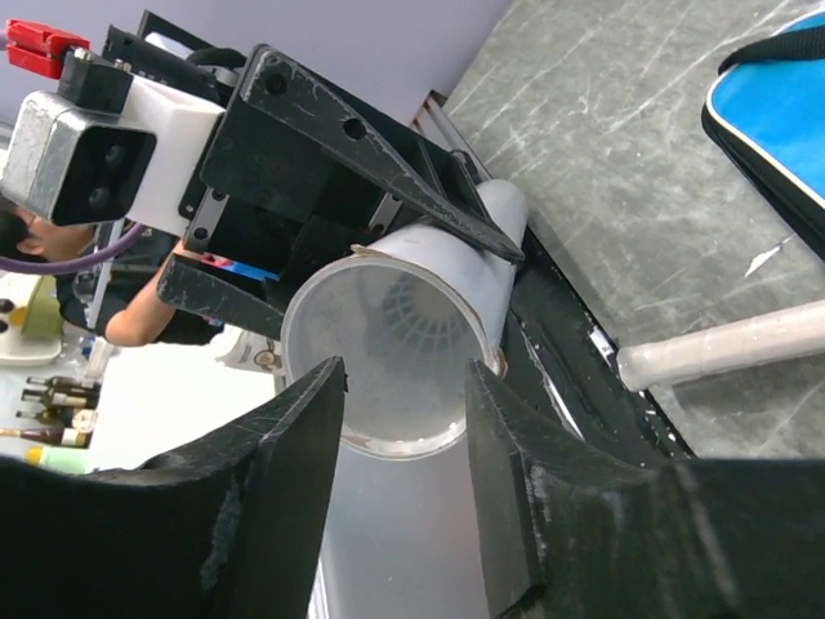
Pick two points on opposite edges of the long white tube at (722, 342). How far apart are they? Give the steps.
Real size ≈ 2.6 cm
Opposite edges: (719, 326), (729, 370)
Apparent size = √((729 - 719)² + (370 - 326)²) = 45 px
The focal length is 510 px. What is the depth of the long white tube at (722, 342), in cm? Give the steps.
Distance from the camera = focal length · real size / apparent size = 510 · 2.6 / 45 = 29.5 cm
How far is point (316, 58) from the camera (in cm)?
68.9
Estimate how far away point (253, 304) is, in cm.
22.0
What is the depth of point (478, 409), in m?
0.109
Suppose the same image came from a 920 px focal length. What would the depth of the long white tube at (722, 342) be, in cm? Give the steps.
Distance from the camera = focal length · real size / apparent size = 920 · 2.6 / 45 = 53.2 cm
